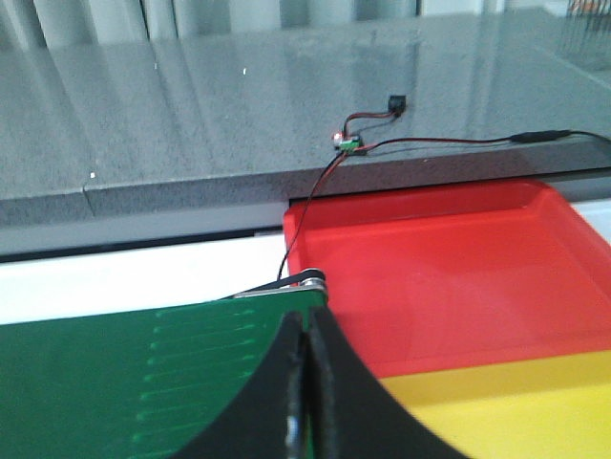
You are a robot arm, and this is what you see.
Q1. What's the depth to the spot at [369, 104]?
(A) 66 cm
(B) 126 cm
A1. A

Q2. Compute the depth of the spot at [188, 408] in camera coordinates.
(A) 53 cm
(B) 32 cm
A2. B

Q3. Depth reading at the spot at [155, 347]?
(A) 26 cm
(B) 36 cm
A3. B

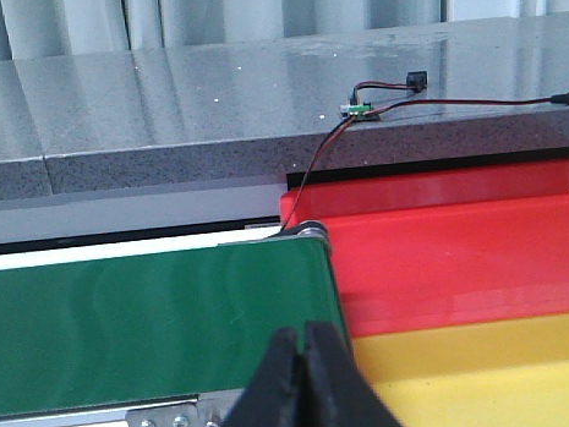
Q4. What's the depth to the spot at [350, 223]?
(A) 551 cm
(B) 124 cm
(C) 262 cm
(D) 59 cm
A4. D

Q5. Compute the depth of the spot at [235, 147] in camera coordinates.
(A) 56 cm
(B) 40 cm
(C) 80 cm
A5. A

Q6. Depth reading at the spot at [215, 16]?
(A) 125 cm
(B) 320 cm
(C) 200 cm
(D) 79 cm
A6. A

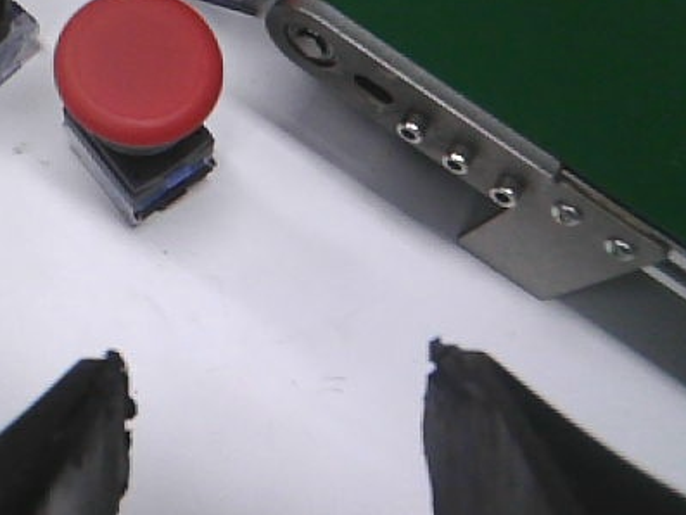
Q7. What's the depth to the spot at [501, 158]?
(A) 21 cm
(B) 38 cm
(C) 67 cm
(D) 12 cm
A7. A

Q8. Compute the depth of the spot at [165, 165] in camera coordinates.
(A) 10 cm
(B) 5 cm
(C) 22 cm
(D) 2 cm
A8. C

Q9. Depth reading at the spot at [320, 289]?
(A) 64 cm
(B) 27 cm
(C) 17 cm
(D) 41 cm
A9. B

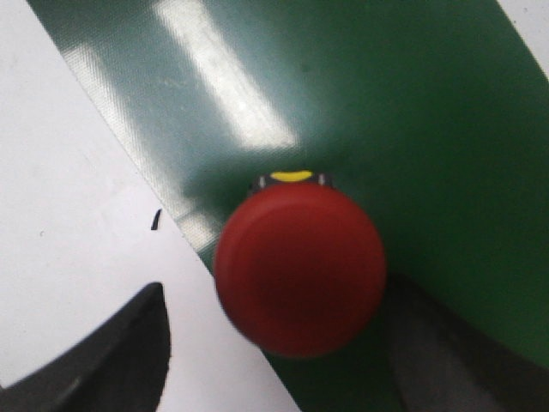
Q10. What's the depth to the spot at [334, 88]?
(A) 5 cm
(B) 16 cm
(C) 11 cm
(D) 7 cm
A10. B

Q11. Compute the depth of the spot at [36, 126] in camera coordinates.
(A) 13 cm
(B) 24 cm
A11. B

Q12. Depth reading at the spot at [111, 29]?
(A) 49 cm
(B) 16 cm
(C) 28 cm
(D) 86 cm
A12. B

